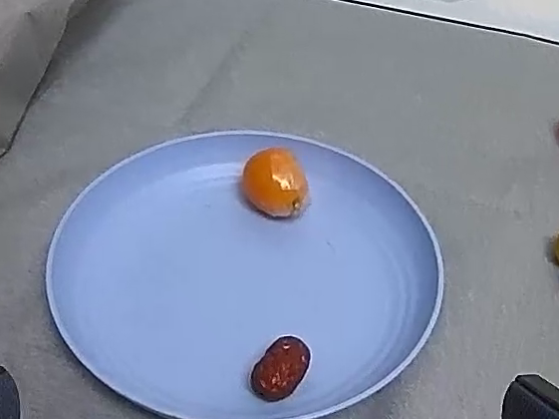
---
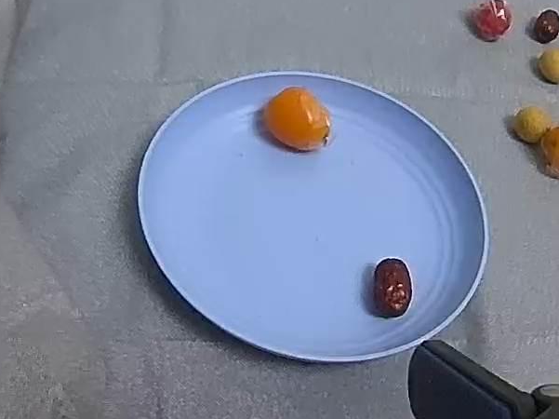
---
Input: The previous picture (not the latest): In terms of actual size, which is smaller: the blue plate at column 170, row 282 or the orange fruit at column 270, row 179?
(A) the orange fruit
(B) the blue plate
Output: A
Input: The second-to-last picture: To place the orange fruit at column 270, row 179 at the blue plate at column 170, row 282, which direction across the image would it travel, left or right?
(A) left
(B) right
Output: A
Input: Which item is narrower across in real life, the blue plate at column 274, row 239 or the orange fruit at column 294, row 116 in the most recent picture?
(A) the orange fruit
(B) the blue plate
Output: A
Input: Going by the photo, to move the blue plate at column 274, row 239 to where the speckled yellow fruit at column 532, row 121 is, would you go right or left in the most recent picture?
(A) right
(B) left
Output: A
